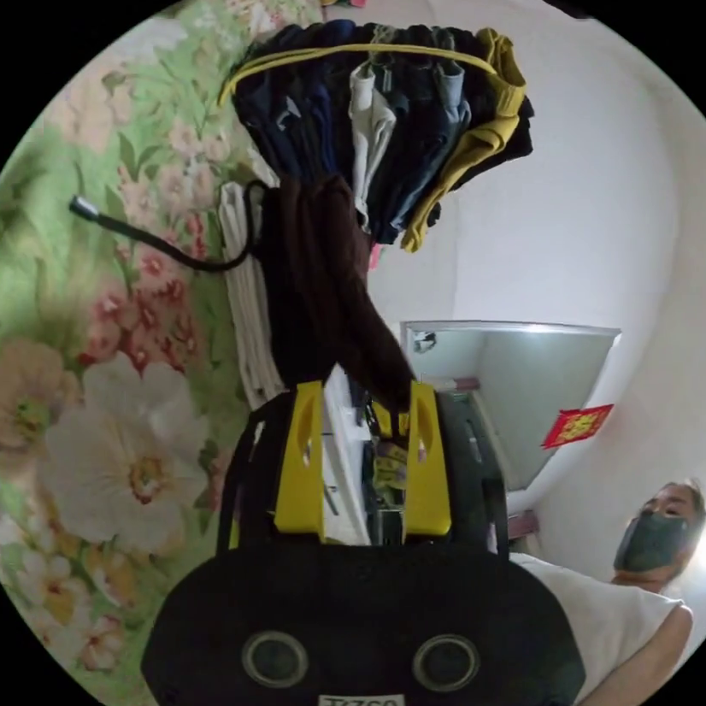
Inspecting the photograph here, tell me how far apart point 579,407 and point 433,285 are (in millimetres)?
1701

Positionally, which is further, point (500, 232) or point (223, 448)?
point (500, 232)

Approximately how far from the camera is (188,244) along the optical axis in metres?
0.181

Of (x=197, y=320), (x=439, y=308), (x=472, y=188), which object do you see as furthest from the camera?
(x=439, y=308)

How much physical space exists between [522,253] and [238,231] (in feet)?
4.464

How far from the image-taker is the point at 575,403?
58.29 inches

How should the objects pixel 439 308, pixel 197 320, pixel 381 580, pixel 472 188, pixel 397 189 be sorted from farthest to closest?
pixel 439 308 → pixel 472 188 → pixel 397 189 → pixel 197 320 → pixel 381 580

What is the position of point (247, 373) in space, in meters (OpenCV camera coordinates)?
(-0.128, 0.022, 0.278)

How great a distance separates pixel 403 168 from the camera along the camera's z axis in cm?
34.3

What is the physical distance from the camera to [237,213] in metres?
0.225

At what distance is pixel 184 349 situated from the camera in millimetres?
175

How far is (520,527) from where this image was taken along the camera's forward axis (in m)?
2.179

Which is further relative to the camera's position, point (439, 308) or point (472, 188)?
point (439, 308)

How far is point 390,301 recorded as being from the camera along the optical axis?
50.58 inches

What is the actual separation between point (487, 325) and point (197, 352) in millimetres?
1433

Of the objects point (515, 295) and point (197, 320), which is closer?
point (197, 320)

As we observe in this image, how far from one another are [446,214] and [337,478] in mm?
1384

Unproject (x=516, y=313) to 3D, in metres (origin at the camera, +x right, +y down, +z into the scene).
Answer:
(0.953, -0.261, 1.220)

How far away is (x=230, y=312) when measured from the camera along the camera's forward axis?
0.826ft

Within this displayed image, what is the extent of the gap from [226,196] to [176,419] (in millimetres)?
229

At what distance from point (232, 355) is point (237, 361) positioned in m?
0.014

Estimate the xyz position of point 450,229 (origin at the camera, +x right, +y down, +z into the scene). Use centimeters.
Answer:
(46.2, -61.7, 105.0)

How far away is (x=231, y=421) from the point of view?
24.1 centimetres
